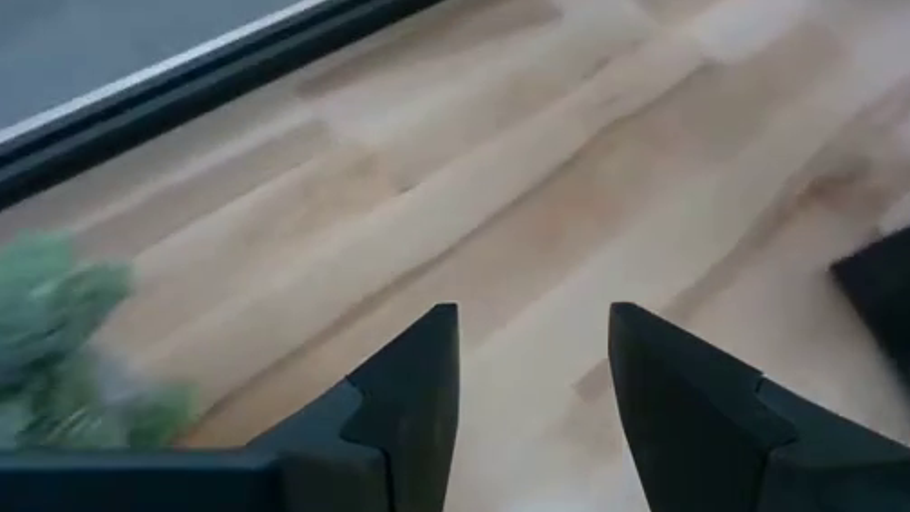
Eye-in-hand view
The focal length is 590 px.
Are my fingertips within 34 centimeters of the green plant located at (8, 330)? yes
